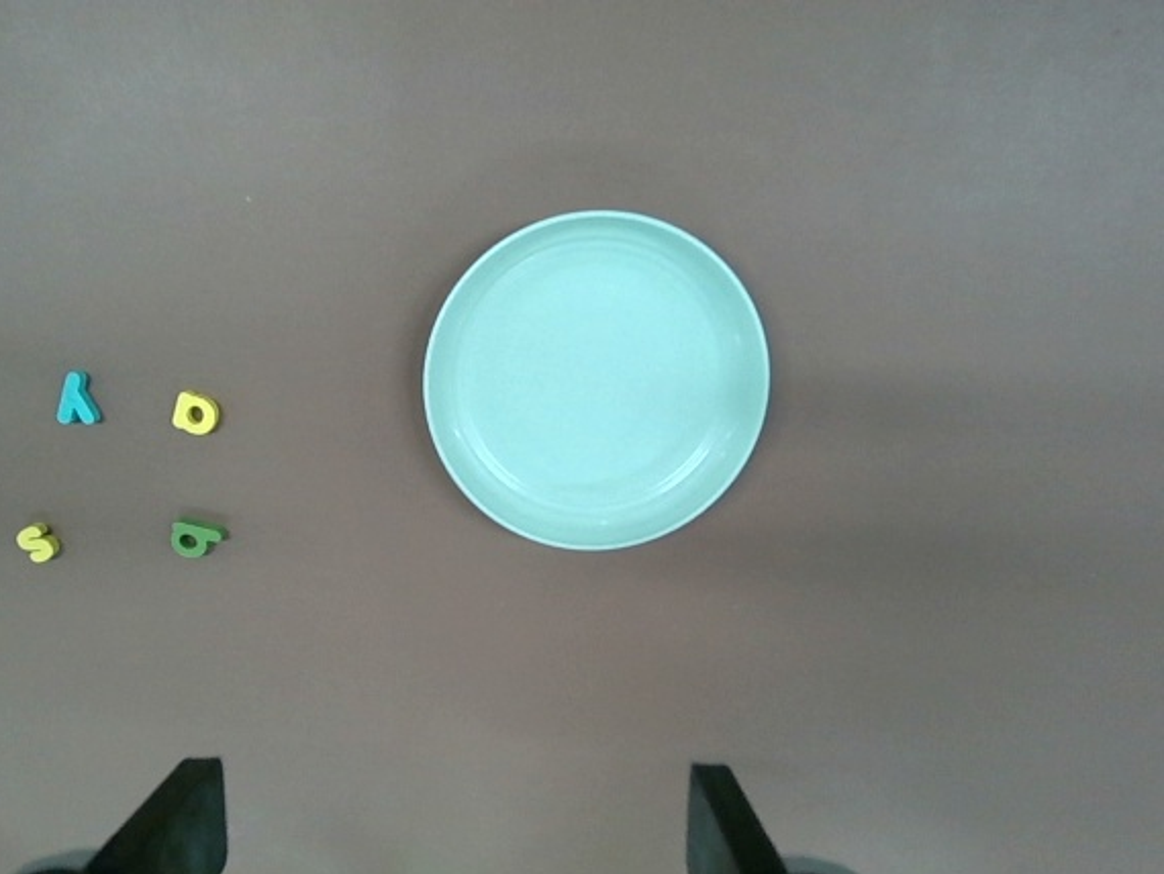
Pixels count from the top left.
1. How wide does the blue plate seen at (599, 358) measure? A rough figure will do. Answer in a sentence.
The true width of the blue plate seen at (599, 358) is 198 millimeters.
